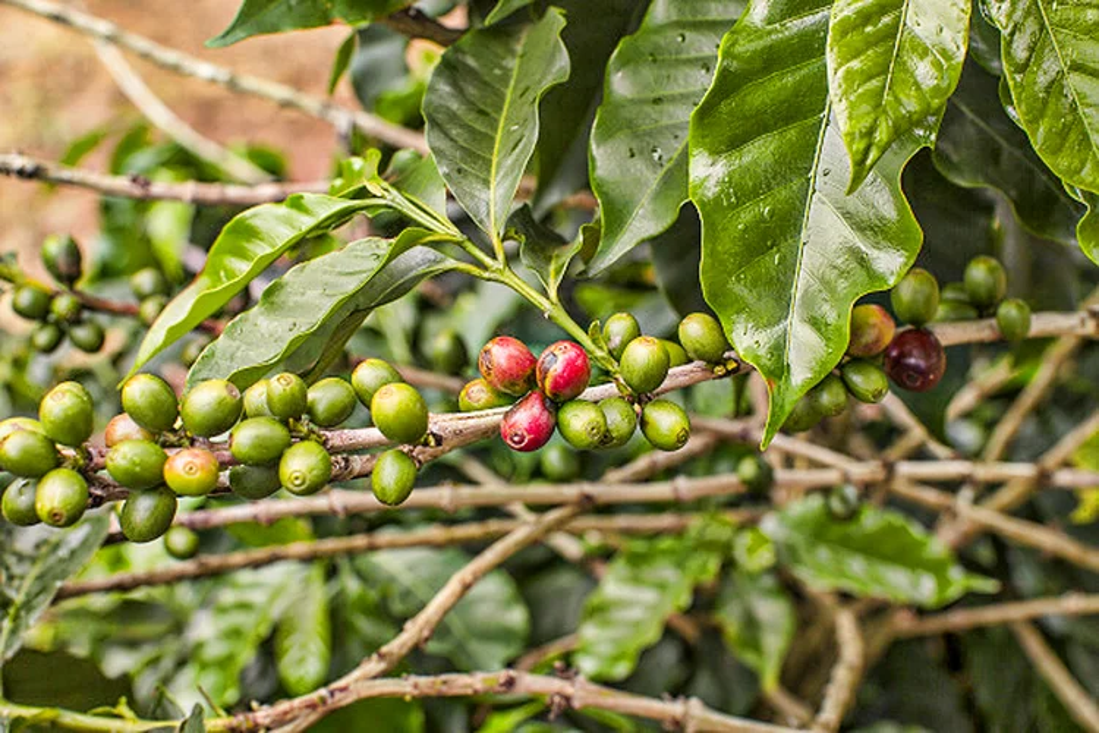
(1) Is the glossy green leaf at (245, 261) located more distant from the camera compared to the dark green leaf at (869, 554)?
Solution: No
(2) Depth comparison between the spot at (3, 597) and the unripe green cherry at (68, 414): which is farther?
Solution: I'd go with the spot at (3, 597).
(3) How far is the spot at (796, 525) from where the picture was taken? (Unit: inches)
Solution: 19.9 inches.
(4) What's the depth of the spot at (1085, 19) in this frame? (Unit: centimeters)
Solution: Maybe 29.4 centimeters.
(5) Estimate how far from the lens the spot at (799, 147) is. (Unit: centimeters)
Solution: I'd say 30.6 centimeters.
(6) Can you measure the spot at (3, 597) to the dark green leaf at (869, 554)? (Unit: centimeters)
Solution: That's roughly 28.1 centimeters.
